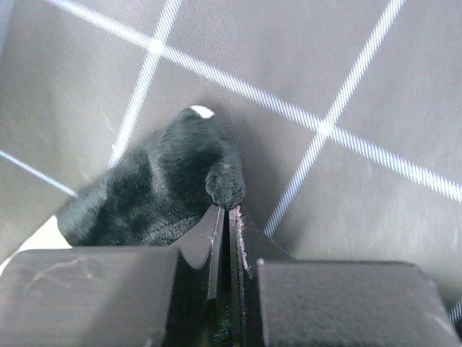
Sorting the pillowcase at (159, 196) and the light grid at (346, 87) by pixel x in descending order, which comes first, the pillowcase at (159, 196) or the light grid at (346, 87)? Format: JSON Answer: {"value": "the light grid"}
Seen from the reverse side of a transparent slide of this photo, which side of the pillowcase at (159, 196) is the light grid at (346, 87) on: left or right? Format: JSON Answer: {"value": "left"}
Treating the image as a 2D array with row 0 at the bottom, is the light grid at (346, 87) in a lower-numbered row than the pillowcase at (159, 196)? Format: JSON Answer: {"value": "no"}
